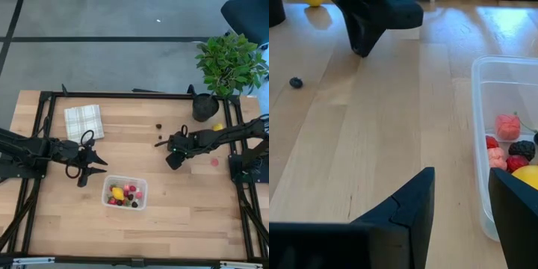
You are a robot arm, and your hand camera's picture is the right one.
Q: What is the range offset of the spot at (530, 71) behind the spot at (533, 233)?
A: 7.1 inches.
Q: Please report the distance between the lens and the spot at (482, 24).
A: 19.0 inches.
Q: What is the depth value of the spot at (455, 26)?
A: 18.9 inches.
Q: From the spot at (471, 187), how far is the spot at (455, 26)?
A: 14.3 inches.
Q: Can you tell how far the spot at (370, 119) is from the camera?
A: 12.6 inches.
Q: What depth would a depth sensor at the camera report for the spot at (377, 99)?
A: 13.5 inches.
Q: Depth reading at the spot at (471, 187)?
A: 9.7 inches.
